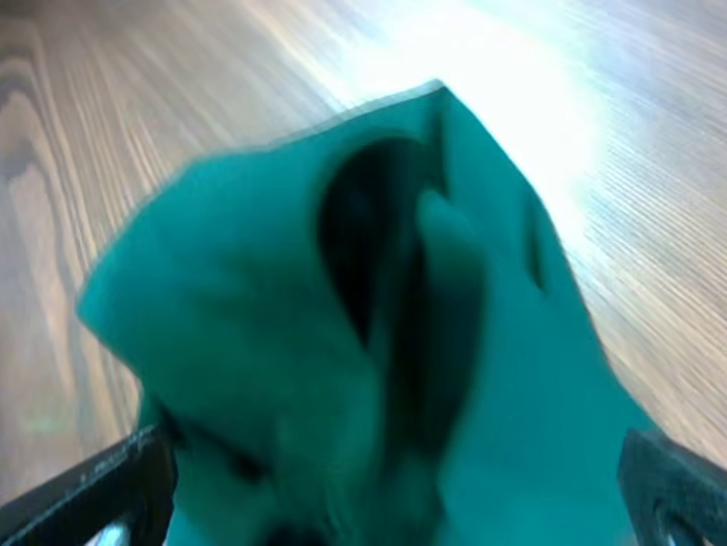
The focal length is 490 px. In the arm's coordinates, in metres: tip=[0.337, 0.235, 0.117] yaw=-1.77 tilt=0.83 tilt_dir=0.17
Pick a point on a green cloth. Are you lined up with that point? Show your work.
Green cloth: at (550, 416)
Where the gripper would land, going straight down: (518, 448)
Gap right in the picture ~ 0.015 m
Gap up in the picture ~ 0.012 m
Picture right, in the arm's axes = (cos(yaw), sin(yaw)) = (cos(-1.77), sin(-1.77)) = (-0.198, -0.980)
Picture up, in the arm's axes = (-sin(yaw), cos(yaw)) = (0.980, -0.198)
Move = gap right * picture right + gap up * picture up = 0.015 * (-0.198, -0.980) + 0.012 * (0.980, -0.198) = (0.009, -0.017) m
Target = tip + move = (0.337, 0.235) + (0.009, -0.017) = (0.346, 0.218) m
Length of the move = sqrt(0.009**2 + (-0.017)**2) = 0.019 m
Lined up (within 0.02 m)? 0.019 < 0.02, so yes
